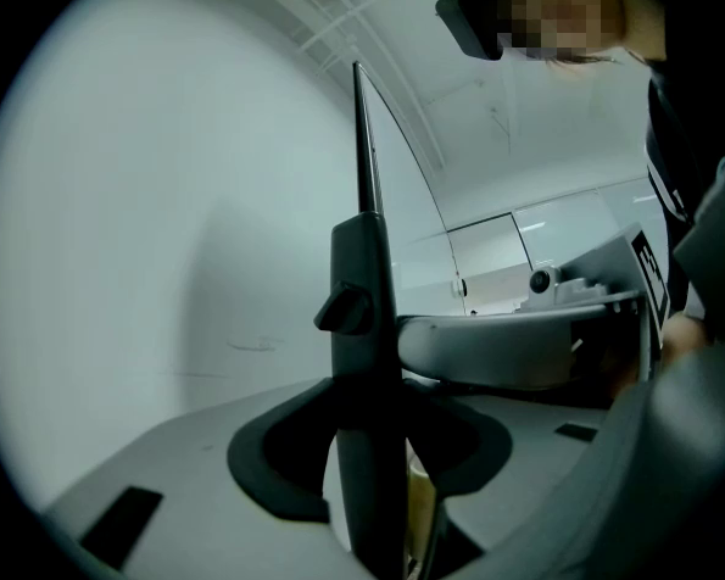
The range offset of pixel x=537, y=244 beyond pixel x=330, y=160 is two feet.
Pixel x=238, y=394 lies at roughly one foot from the camera.
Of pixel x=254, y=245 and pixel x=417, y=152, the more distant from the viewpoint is pixel x=417, y=152.
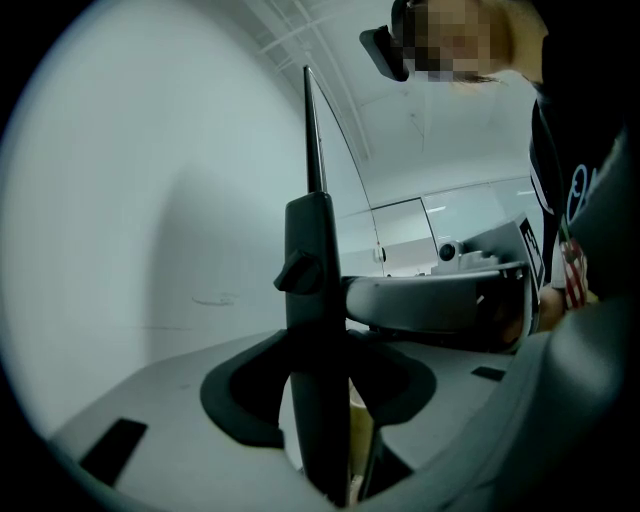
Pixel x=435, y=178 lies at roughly six feet from the camera.
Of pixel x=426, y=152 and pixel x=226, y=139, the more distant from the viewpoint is pixel x=426, y=152.
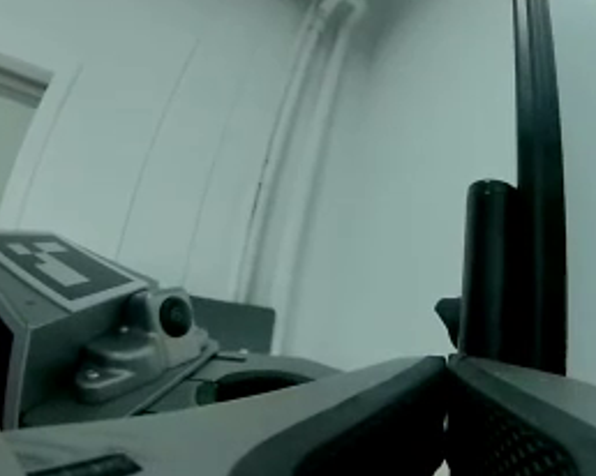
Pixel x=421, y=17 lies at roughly four feet from the camera.
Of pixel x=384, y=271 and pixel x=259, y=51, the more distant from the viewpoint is pixel x=259, y=51.
